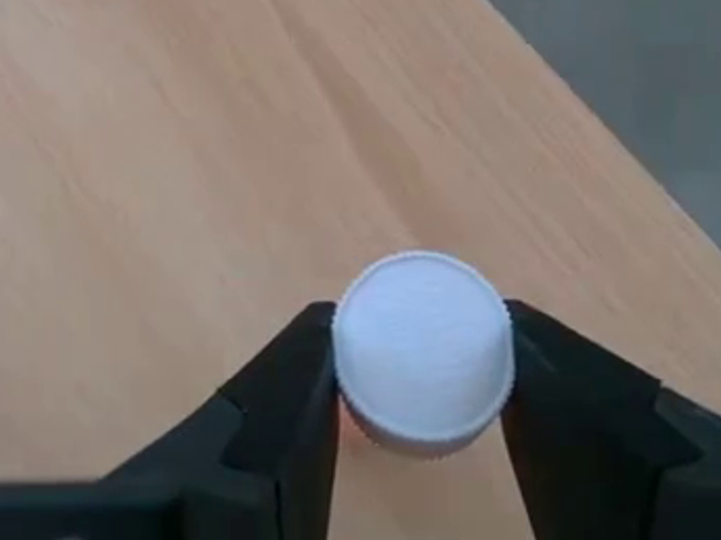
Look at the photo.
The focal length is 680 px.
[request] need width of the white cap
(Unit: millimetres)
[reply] 24 millimetres.
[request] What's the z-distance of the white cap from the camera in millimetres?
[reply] 91 millimetres.
